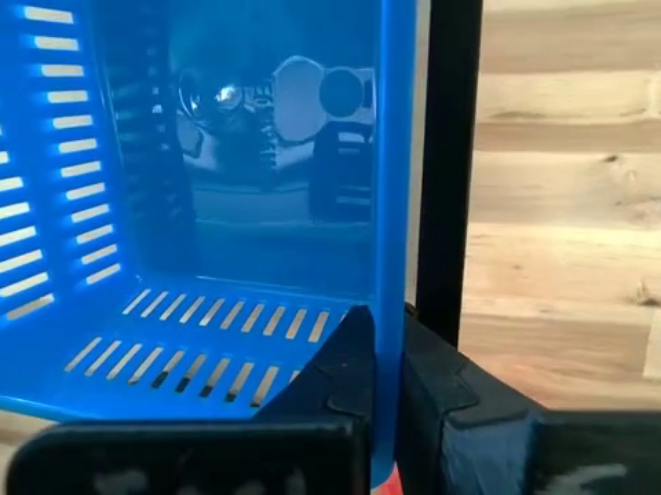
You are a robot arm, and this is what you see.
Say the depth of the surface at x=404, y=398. The surface at x=404, y=398 sits about 8.0 cm away.
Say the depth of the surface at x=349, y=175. The surface at x=349, y=175 sits about 18.4 cm away.
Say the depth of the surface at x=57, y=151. The surface at x=57, y=151 sits about 17.8 cm away.
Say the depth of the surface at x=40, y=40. The surface at x=40, y=40 sits about 17.1 cm away.
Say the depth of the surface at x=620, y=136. The surface at x=620, y=136 sits about 25.4 cm away.
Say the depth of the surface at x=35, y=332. The surface at x=35, y=332 sits about 16.9 cm away.
